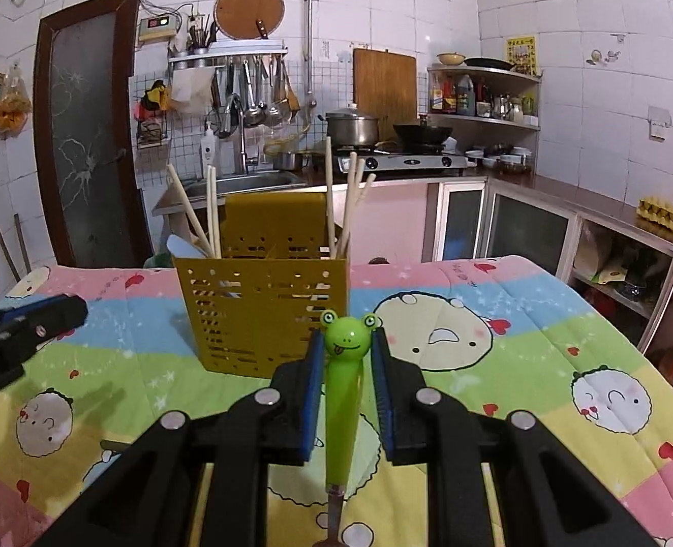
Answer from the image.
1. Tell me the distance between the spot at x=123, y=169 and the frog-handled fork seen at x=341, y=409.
1.69m
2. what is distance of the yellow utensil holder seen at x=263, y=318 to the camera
0.27m
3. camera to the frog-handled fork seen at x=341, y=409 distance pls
0.13m
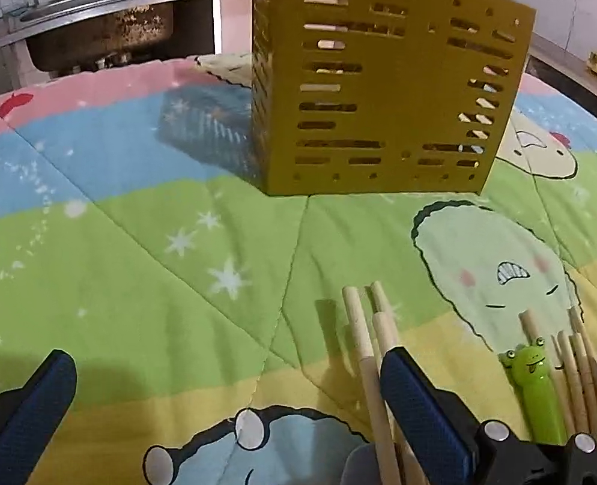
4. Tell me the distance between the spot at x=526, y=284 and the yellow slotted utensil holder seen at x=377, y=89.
0.13m
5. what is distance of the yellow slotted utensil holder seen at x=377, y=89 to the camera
0.17m
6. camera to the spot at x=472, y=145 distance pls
0.21m
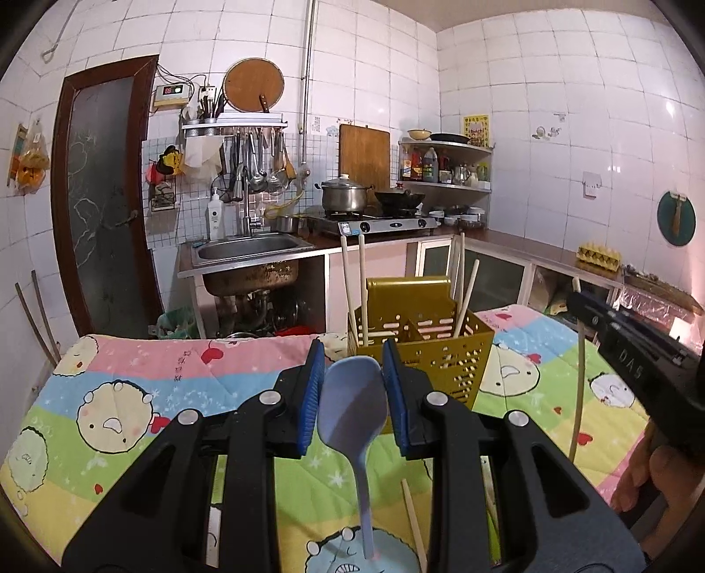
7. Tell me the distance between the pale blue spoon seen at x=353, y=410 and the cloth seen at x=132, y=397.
0.38m
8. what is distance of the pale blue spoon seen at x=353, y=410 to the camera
0.10m
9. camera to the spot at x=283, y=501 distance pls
0.19m
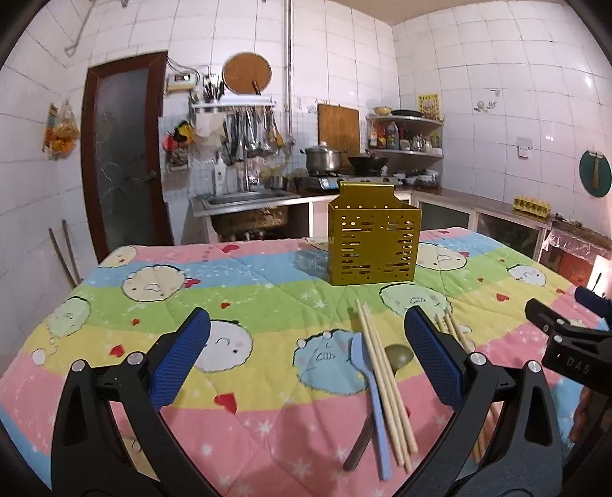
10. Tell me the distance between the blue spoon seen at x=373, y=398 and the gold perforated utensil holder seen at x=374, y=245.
0.25m
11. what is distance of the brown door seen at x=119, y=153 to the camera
1.14m
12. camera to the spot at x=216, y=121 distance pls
1.28m
